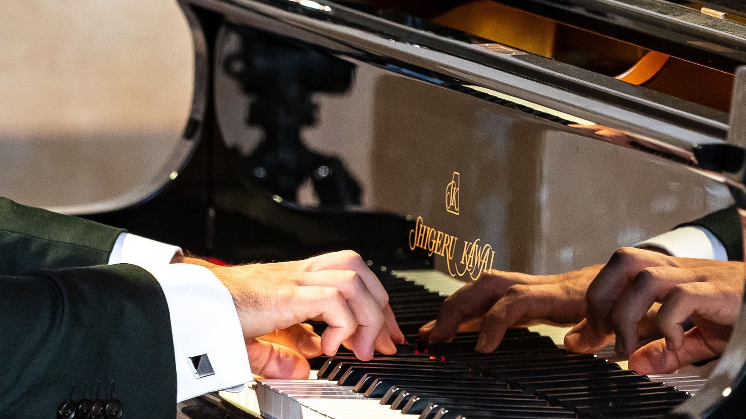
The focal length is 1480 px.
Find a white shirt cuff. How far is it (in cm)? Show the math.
Position in the image: (203, 330)
Edges: (181, 263), (219, 388)
Size in pixels = sqrt((219 - 181)**2 + (388 - 263)**2) = 131 px
Real size ~ 10.0 cm
Distance from the camera = focal length * real size / size in pixels = 1480 * 10.0 / 131 = 113.0 cm
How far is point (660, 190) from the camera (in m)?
1.08
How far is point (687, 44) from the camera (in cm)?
128.4
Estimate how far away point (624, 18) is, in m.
1.35
